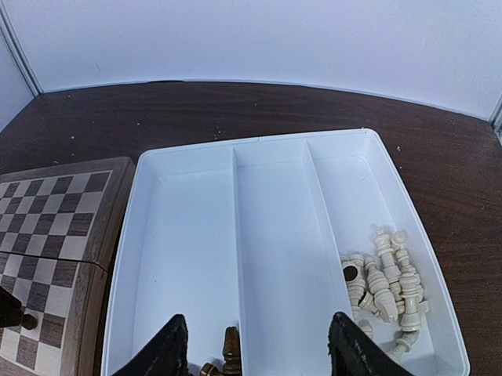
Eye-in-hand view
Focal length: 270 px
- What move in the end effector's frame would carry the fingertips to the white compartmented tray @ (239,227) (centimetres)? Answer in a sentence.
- Go 1.6 centimetres to the left, 4.2 centimetres down and 14.0 centimetres forward.
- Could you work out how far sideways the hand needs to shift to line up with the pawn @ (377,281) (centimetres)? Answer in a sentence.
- The TCP must translate sideways to align with the pawn @ (377,281), by 9.8 centimetres to the right.
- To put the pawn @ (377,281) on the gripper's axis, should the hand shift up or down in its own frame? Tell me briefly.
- Move the gripper down.
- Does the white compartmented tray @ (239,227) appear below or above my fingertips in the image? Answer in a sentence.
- The white compartmented tray @ (239,227) appears above the fingertips in the image.
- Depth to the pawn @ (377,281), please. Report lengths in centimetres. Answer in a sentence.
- Along the camera's viewing axis, the pawn @ (377,281) is 19.2 centimetres out.
